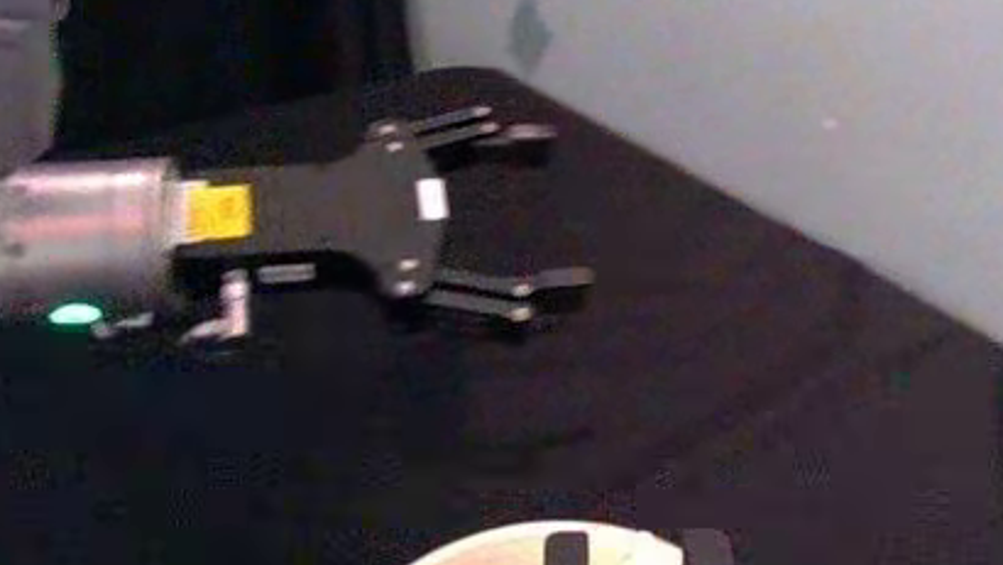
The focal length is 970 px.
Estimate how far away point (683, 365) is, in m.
0.497
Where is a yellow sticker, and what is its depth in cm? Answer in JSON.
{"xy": [218, 211], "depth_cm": 35.2}
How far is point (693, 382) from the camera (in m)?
0.484
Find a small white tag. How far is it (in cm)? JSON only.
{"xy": [431, 192], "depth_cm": 37.0}
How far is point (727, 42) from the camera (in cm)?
62.5
